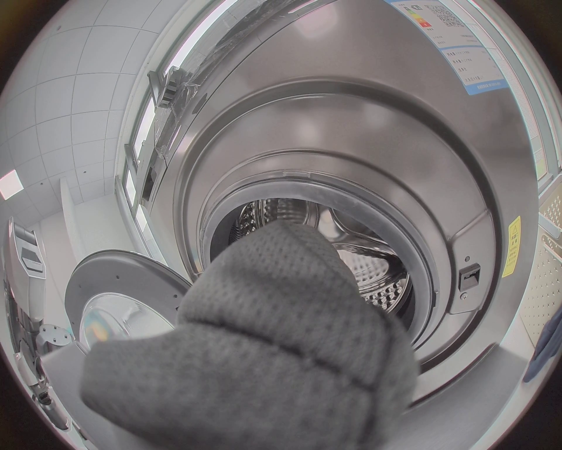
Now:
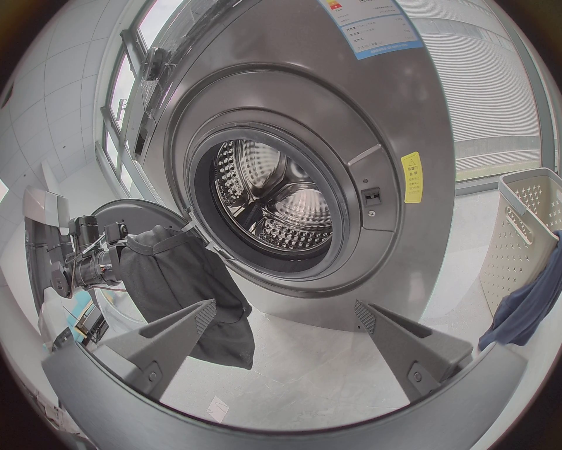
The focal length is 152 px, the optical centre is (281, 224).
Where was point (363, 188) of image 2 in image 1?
[462, 267]
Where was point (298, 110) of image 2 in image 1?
[394, 158]
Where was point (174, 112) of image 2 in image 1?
[191, 151]
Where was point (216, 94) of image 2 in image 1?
[255, 127]
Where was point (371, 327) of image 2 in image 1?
on the gripper
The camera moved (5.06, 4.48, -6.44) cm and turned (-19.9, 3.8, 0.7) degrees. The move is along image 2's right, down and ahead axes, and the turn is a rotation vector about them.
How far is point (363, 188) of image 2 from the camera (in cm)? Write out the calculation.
In image 1: (462, 267)
Lens distortion: too large to triangulate
Estimated depth ~ 15.2 cm
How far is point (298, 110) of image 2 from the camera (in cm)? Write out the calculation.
In image 1: (394, 158)
Lens distortion: too large to triangulate
Estimated depth ~ 12.9 cm
